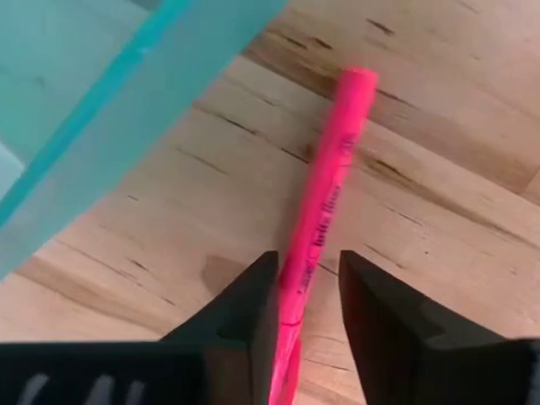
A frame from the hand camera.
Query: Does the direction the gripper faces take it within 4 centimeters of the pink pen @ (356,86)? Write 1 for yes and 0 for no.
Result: 0
